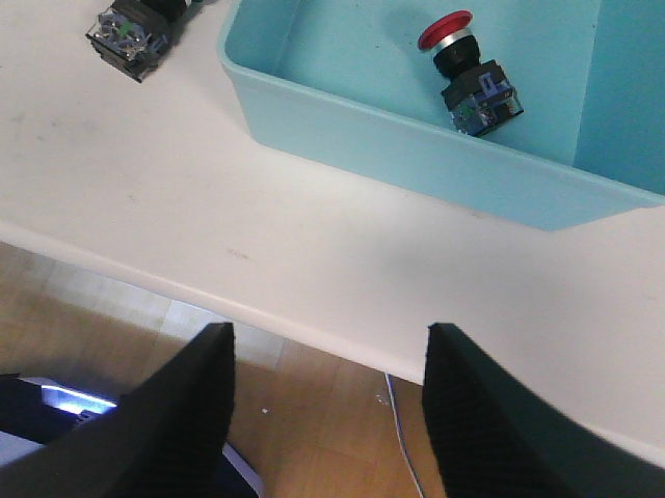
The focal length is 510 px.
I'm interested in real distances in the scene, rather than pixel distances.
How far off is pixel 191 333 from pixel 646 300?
85.7cm

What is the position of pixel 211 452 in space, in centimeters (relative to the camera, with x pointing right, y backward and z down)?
(-2.2, -9.7, 4.1)

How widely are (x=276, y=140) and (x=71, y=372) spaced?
87.8 cm

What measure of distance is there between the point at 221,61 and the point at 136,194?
0.411ft

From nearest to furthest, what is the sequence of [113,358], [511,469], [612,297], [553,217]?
1. [511,469]
2. [553,217]
3. [612,297]
4. [113,358]

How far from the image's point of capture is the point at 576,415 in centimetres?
32.6

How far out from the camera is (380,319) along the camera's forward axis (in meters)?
0.326

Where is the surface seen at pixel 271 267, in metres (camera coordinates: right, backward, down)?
(-0.037, -0.326, 0.019)

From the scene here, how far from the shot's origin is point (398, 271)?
0.334 meters

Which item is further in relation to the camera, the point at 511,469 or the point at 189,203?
the point at 189,203

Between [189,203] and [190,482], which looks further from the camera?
[189,203]

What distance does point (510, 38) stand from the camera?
37.3 cm

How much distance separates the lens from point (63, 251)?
317 millimetres

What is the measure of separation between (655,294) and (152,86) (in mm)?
367

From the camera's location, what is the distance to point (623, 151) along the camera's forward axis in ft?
0.987

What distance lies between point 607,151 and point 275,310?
0.227 metres

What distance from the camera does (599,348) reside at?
338mm

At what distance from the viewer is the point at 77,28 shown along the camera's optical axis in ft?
1.145

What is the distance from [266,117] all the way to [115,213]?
0.382ft

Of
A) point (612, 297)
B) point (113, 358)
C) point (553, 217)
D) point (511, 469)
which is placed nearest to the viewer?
point (511, 469)

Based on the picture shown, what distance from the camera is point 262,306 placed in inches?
12.60

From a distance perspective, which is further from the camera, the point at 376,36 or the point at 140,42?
the point at 376,36

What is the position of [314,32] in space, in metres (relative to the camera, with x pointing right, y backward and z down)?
(-0.010, -0.361, -0.143)
